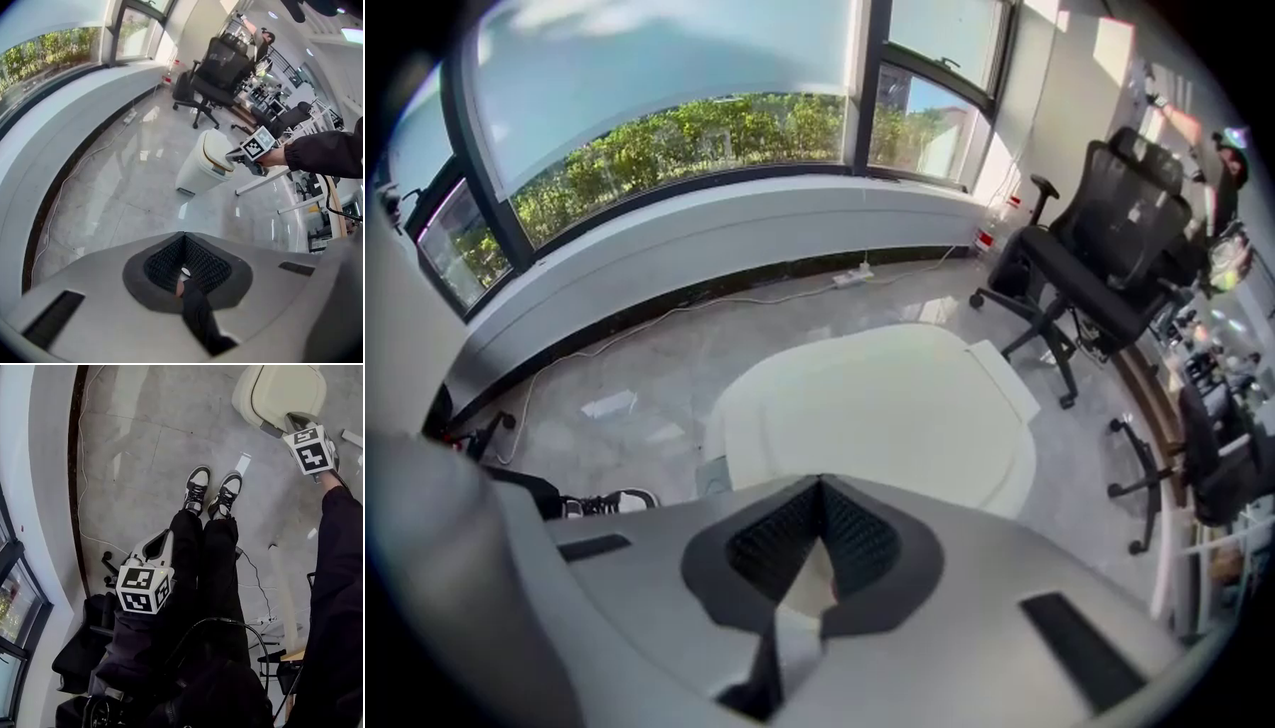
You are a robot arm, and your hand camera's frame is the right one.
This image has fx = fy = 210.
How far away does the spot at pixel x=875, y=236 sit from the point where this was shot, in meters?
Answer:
About 0.879 m.
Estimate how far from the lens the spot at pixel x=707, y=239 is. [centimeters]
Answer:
About 63.1 cm.
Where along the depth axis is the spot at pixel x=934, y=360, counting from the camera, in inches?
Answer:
About 6.8 in.
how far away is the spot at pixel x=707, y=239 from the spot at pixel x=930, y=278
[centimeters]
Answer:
About 102.0 cm.
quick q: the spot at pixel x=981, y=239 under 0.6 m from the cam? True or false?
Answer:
False.
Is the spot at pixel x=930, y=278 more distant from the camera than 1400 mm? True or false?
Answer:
False.
